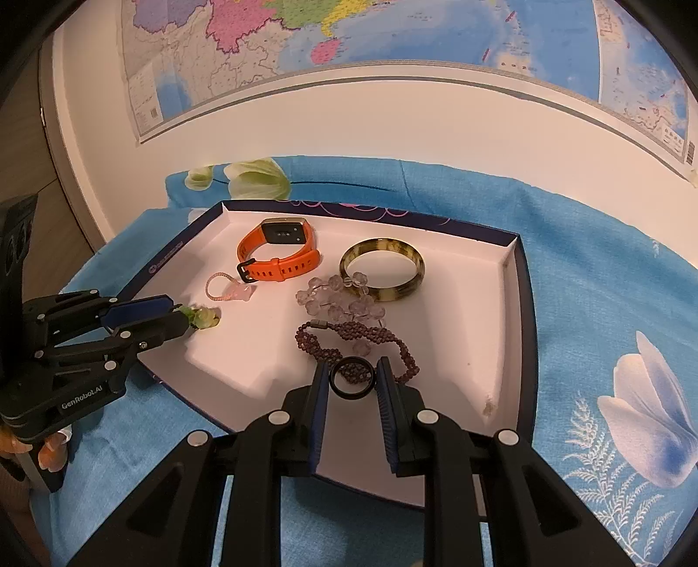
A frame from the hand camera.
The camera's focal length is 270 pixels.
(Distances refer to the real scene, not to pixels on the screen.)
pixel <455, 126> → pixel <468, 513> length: 0.280 m.
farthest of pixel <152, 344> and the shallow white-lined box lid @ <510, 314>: The shallow white-lined box lid @ <510, 314>.
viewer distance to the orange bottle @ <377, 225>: No orange bottle in view.
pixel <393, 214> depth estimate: 0.203 m.
